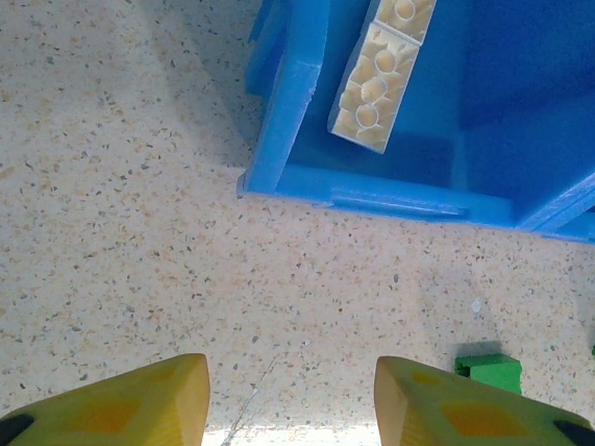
From the viewpoint of this photo, the spot at pixel column 313, row 30 is 122 mm away.
From the look of it, the spot at pixel column 340, row 350 is 246 mm from the camera.
A straight line from the spot at pixel column 243, row 134 to the spot at pixel column 371, row 71 would be 78 mm long.
The real-world distance between the spot at pixel column 57, row 160 and the spot at pixel column 340, row 350 is approximately 189 mm.
The distance separating the spot at pixel column 313, row 30 and the spot at pixel column 7, row 6 is roughly 172 mm.
From where the picture was taken, the spot at pixel column 57, row 160 is about 202 mm away.
